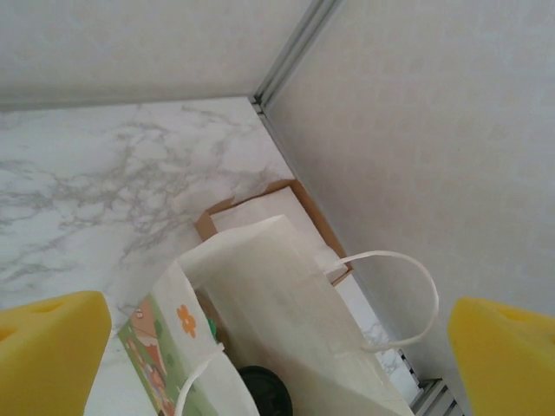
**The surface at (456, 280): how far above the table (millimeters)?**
roughly 146 millimeters

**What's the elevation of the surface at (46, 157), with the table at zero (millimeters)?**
roughly 0 millimeters

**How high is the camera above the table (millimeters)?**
roughly 495 millimeters

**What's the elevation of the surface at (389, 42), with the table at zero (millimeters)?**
roughly 288 millimeters

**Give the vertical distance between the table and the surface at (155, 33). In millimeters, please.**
roughly 133 millimeters

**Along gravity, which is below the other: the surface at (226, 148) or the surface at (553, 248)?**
the surface at (226, 148)

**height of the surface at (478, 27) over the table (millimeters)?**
roughly 398 millimeters

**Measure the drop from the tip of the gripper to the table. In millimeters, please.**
roughly 411 millimeters

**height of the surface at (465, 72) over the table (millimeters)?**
roughly 351 millimeters

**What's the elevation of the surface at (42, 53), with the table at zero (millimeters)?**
roughly 86 millimeters

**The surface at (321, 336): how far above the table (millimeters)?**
roughly 217 millimeters

